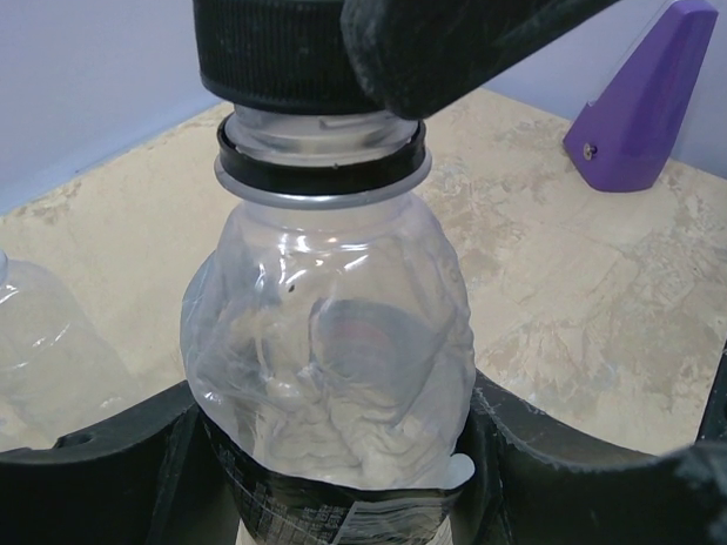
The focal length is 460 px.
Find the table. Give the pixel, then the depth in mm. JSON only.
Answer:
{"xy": [578, 287], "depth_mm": 463}

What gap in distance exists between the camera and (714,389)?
389 millimetres

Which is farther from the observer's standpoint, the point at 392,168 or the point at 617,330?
the point at 617,330

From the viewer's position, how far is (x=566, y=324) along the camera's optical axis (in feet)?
1.420

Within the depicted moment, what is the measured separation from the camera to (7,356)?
23.8cm

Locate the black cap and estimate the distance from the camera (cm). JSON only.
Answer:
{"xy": [274, 52], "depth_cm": 5.1}

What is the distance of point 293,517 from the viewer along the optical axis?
8.2 centimetres

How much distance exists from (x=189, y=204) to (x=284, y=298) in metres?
0.517

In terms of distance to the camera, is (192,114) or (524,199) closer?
(524,199)

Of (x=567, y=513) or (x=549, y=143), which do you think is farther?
(x=549, y=143)

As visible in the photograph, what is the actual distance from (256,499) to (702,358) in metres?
0.467

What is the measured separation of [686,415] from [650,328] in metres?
0.087

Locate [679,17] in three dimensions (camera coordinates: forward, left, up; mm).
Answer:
(439, -309, 250)

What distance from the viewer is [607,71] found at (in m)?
0.621

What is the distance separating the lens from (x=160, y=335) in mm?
423

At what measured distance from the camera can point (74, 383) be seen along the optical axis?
0.905 ft

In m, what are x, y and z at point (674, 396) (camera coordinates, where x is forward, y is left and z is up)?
(0.385, -0.270, -0.107)

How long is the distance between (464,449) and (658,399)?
377 millimetres

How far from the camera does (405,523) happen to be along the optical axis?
3.35 inches
